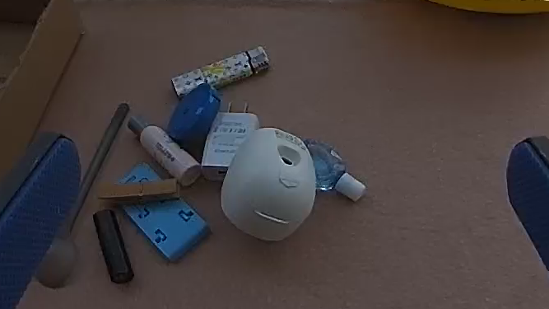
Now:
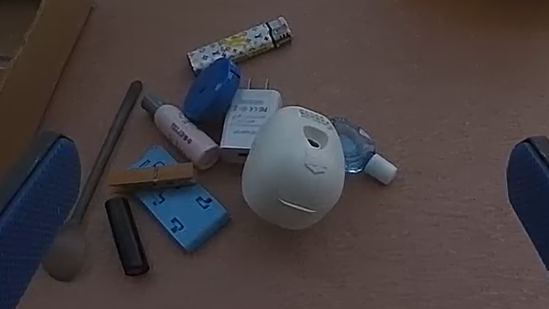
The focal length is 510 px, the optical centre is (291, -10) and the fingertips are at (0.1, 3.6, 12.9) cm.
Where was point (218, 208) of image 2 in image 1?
[199, 221]
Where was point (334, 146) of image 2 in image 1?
[306, 164]
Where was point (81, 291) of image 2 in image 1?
[70, 296]
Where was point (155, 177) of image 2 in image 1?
[140, 192]
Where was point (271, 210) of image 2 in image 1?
[248, 222]
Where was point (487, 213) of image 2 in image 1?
[454, 228]
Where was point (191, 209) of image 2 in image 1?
[174, 222]
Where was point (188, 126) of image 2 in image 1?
[172, 145]
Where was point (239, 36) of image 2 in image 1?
[220, 64]
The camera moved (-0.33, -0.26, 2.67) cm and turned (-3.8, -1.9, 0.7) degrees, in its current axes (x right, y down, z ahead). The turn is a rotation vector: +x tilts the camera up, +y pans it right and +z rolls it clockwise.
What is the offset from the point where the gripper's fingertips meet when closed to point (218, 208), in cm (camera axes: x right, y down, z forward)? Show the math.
In image 1: (199, 221)
Lens distortion: too large to triangulate
Estimated depth ≈ 29.3 cm
Right of the camera ≈ -4.5 cm
Down from the camera ≈ 13.4 cm
Offset = (right, down, depth) - fingertips = (-4.5, 13.4, 29.3) - (0.1, 3.6, 12.9) = (-4.6, 9.8, 16.4) cm
Between the fingers? no
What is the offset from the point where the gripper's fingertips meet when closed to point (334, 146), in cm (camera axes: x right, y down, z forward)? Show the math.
In image 1: (306, 164)
Lens distortion: too large to triangulate
Estimated depth ≈ 27.7 cm
Right of the camera ≈ 2.4 cm
Down from the camera ≈ 8.8 cm
Offset = (right, down, depth) - fingertips = (2.4, 8.8, 27.7) - (0.1, 3.6, 12.9) = (2.3, 5.2, 14.8) cm
Between the fingers? no
